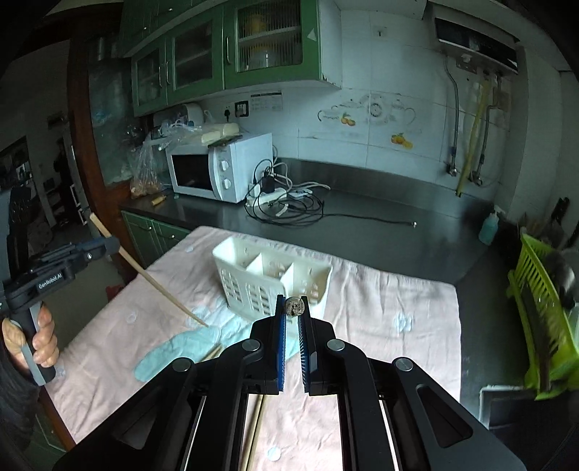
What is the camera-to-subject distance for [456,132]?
0.626m

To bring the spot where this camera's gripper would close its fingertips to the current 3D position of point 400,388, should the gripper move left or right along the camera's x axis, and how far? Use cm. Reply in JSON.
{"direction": "right", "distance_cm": 3.5}

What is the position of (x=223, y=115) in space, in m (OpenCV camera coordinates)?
(-0.360, -0.726, 1.045)

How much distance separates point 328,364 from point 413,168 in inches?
39.15

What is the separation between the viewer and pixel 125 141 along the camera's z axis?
3.353ft

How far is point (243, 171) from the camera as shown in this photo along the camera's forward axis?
833 millimetres

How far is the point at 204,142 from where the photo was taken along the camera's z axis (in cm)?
82.2

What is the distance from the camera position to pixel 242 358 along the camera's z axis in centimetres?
7.1

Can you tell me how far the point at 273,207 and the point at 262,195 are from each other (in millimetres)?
76

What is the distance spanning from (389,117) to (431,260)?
604 millimetres

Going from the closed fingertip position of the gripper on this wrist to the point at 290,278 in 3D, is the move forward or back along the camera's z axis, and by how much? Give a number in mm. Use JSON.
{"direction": "forward", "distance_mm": 231}

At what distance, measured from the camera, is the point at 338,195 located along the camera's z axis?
3.127 ft

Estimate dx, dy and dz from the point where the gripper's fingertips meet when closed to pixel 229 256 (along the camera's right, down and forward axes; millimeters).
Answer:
(-111, -18, 272)

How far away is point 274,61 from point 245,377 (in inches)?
37.46

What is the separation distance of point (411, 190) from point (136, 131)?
5.399 ft

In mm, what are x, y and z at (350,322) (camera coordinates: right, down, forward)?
(122, 149, 408)

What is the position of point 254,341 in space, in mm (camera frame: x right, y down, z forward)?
(-13, 36, 80)

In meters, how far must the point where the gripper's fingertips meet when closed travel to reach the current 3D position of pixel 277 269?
0.258

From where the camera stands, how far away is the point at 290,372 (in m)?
0.327

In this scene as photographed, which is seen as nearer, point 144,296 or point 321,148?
point 144,296

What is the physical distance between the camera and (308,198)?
35.91 inches

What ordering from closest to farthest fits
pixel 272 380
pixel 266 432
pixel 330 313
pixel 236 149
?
1. pixel 272 380
2. pixel 266 432
3. pixel 330 313
4. pixel 236 149

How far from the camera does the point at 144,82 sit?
2.544 feet

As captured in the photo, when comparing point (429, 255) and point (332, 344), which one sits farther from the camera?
point (429, 255)

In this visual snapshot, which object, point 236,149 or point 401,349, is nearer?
point 401,349

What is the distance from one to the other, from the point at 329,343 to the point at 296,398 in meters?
0.290

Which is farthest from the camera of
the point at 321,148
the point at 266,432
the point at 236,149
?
the point at 321,148
